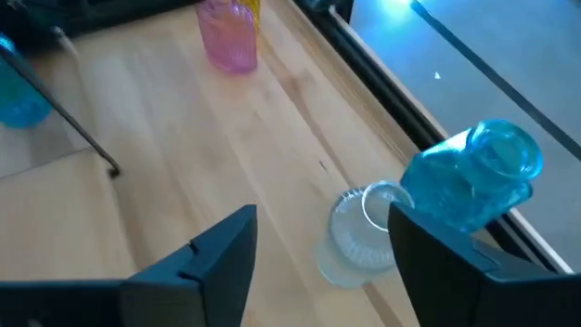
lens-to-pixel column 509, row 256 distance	0.066 metres
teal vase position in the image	column 475, row 178
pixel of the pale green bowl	not found
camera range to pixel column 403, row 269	0.093 metres
